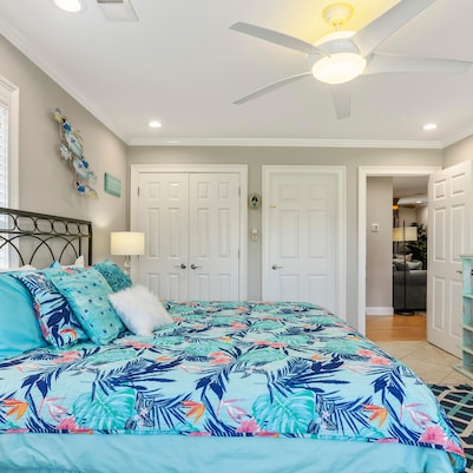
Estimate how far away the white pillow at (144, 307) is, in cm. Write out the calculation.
Opposite edges: (120, 290), (150, 336)
Real span ≈ 31.4 cm
Span in pixels = sqrt((150 - 120)^2 + (336 - 290)^2) = 55 px
Focal length ≈ 330 px
Distance = focal length * real span / span in pixels = 330 * 31.4 / 55 = 188.4 cm
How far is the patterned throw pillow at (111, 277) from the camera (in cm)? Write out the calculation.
Opposite edges: (102, 261), (125, 288)
Real span ≈ 25.5 cm
Span in pixels = sqrt((125 - 102)^2 + (288 - 261)^2) = 35 px
Distance = focal length * real span / span in pixels = 330 * 25.5 / 35 = 240.4 cm
